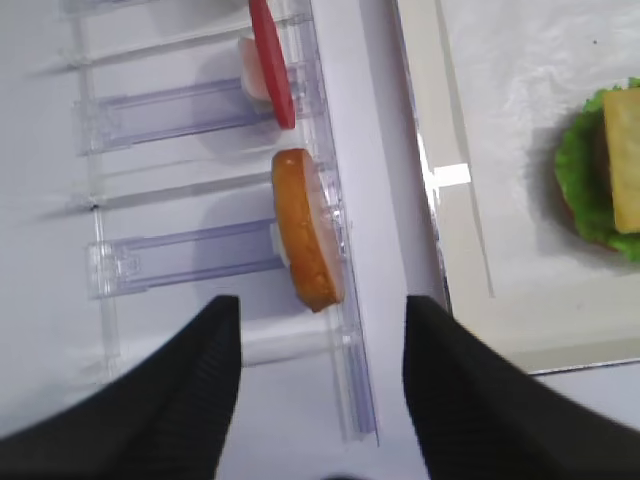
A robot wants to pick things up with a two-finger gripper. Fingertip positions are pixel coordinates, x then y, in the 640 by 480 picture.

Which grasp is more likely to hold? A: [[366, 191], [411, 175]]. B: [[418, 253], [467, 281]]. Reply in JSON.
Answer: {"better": "B", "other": "misses"}

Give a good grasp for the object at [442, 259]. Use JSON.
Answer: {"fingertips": [[403, 168], [444, 160]]}

